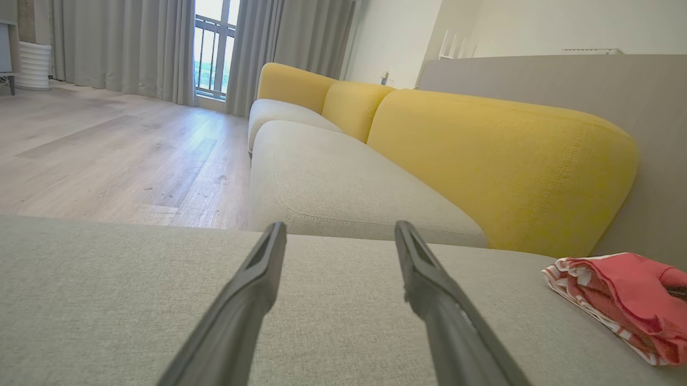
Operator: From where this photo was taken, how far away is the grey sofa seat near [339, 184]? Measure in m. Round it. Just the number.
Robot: 0.65
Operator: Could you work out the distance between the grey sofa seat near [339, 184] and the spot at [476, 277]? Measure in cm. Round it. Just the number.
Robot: 37
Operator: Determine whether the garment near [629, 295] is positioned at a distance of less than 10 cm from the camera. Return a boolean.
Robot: false
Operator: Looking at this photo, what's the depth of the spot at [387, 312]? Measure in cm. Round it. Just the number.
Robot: 25
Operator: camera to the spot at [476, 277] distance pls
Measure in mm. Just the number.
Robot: 364
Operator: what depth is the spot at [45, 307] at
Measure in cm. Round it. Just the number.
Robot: 17
